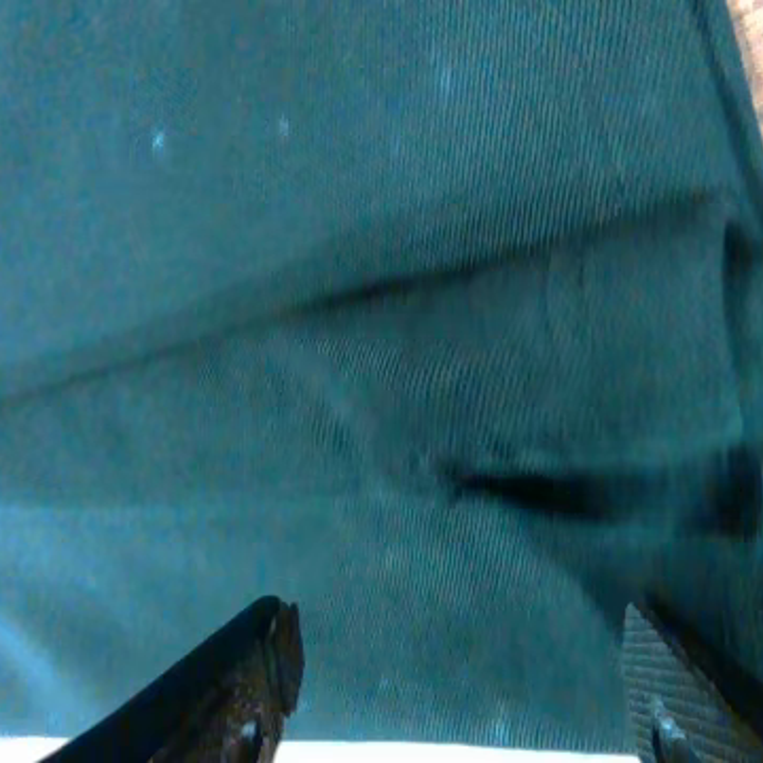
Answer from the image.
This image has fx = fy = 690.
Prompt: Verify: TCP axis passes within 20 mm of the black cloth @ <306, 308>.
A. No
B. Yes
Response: A. No

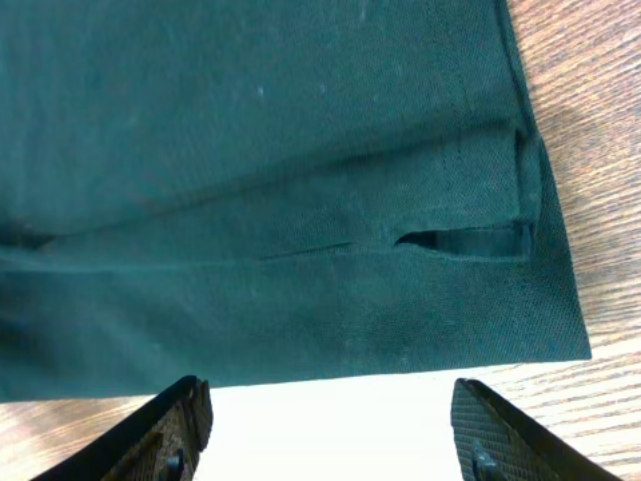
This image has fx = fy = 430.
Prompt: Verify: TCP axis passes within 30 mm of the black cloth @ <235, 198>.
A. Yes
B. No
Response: B. No

